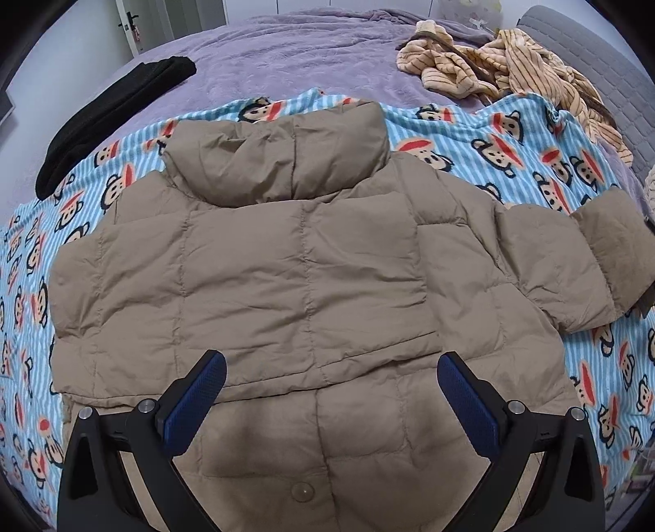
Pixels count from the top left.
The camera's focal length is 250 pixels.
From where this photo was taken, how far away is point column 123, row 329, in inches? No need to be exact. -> roughly 6 inches
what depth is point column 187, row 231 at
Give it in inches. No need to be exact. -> roughly 7 inches
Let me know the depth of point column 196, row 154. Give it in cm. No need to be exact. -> roughly 19 centimeters
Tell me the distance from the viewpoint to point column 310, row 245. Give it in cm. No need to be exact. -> roughly 19 centimeters
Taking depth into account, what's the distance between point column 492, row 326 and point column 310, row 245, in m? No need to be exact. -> roughly 0.16 meters
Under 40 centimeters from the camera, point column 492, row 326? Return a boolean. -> true
